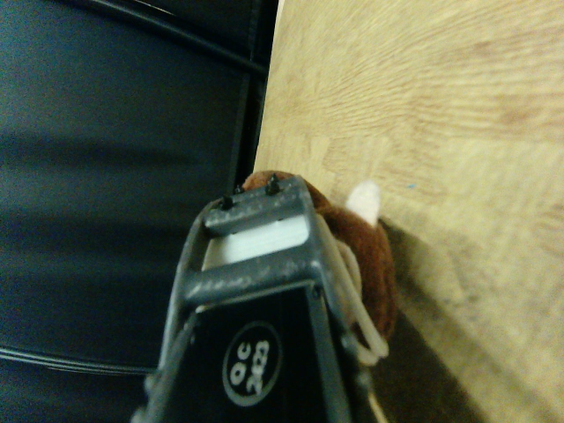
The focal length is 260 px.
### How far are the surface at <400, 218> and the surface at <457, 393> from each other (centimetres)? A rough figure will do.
5

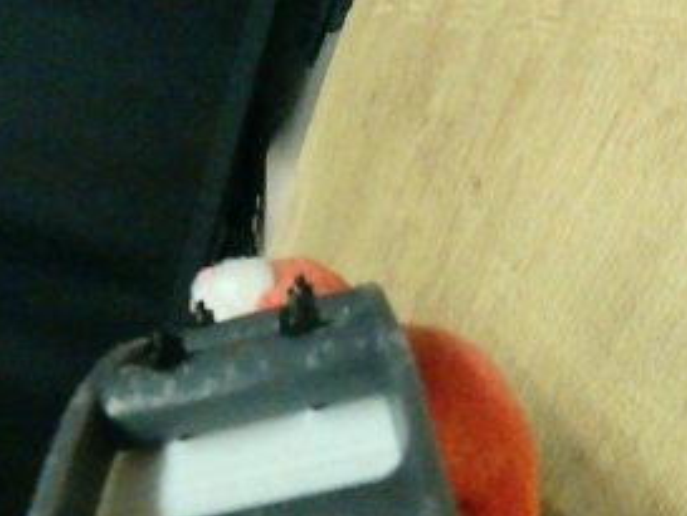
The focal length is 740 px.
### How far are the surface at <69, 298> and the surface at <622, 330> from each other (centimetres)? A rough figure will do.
42

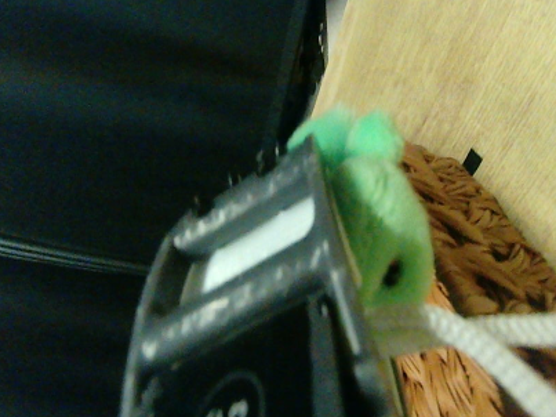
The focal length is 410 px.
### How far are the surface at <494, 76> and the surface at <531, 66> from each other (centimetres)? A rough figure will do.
3

